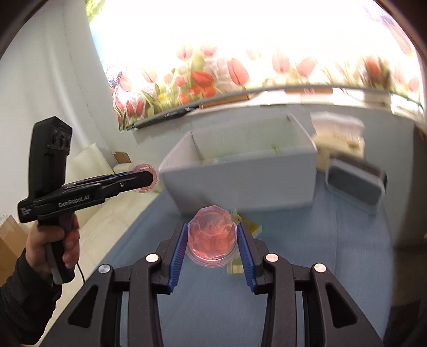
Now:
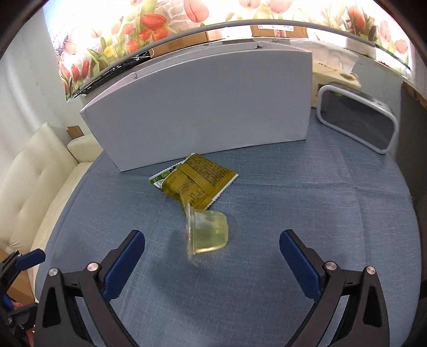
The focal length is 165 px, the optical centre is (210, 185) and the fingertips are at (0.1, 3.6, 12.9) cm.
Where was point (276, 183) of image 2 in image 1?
[284, 233]
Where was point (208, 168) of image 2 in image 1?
[243, 220]
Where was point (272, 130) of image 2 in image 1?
[288, 196]
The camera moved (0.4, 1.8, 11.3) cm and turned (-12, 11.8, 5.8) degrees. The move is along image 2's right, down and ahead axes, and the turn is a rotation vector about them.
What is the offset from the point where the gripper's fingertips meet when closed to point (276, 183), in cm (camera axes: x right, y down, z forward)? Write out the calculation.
In image 1: (284, 233)
Lens distortion: too large to triangulate
Depth ≈ 16.5 cm
Right of the camera ≈ 7.1 cm
Down from the camera ≈ -0.2 cm
Offset = (right, down, depth) - fingertips = (7.1, -0.2, 16.5) - (0.1, 3.6, 12.9) = (7.0, -3.8, 3.6) cm
Would the fingertips close on that exact spot? no
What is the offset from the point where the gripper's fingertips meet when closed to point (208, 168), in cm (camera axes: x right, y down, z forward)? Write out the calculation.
In image 1: (243, 220)
Lens distortion: too large to triangulate
Depth ≈ 17.4 cm
Right of the camera = (x - centre x) × depth / focal length = (208 - 210) × 17.4 / 165 = -0.2 cm
Down from the camera = (y - centre y) × depth / focal length = (168 - 185) × 17.4 / 165 = -1.8 cm
Offset = (right, down, depth) - fingertips = (-0.2, -1.8, 17.4) - (0.1, 3.6, 12.9) = (-0.3, -5.4, 4.5) cm
Would the fingertips close on that exact spot? no
